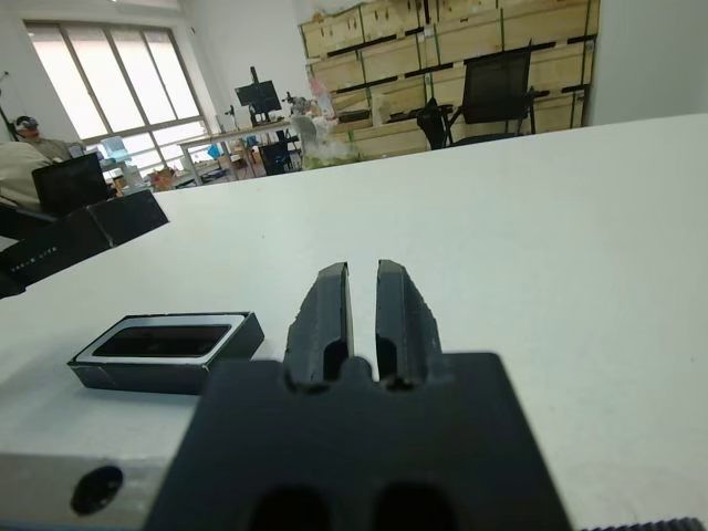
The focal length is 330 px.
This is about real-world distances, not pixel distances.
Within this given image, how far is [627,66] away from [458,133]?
3.266 feet

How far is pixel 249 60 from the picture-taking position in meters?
3.732

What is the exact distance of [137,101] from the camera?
3844mm

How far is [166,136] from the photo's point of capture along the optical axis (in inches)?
163.69

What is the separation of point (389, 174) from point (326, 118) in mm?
2402

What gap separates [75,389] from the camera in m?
0.205

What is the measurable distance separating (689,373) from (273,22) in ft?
14.631

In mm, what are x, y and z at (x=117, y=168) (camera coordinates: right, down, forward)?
(-2516, -1172, 3308)

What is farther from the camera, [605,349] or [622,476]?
[605,349]

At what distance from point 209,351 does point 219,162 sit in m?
4.121

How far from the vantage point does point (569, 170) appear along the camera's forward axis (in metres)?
0.386

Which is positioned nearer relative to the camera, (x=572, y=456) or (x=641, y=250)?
(x=572, y=456)

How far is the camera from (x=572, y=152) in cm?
45.0

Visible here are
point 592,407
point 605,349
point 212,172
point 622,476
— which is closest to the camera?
point 622,476

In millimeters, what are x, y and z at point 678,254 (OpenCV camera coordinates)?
(198, -18, 203)

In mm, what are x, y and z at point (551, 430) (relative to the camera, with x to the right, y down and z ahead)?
(71, 56, 124)

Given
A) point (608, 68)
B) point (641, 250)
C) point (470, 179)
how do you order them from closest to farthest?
point (641, 250) → point (470, 179) → point (608, 68)

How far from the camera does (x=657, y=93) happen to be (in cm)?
174.1

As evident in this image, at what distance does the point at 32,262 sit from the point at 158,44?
17.751 feet

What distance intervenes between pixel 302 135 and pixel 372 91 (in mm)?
627

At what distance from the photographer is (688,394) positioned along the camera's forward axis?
125 millimetres

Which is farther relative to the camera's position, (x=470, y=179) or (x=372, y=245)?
(x=470, y=179)

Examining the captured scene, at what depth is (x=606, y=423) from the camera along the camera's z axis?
0.403 ft
